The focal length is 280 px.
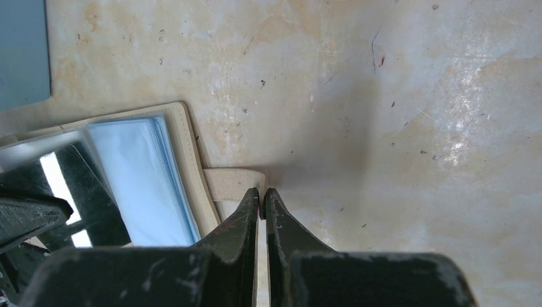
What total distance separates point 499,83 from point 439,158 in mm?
35

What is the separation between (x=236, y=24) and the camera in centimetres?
12.9

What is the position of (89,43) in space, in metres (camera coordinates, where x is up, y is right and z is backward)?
(0.067, -0.109, -0.164)

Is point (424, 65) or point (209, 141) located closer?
point (424, 65)

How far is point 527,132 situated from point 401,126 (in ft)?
0.145

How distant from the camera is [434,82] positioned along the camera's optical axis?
0.109m

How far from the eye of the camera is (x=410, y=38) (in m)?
0.106

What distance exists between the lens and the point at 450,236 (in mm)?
129

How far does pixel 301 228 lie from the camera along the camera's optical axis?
0.298ft

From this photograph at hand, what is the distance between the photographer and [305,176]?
0.145 meters

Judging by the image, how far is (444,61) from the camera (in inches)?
4.14

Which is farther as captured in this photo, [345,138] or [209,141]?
[209,141]

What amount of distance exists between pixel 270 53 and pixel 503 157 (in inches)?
4.21

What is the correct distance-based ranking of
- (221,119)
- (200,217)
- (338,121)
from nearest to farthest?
(338,121), (221,119), (200,217)

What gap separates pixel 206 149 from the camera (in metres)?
0.162

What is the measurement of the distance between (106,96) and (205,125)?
74mm

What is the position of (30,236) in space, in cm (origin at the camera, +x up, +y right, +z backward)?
(-5.4, -16.1, -18.3)
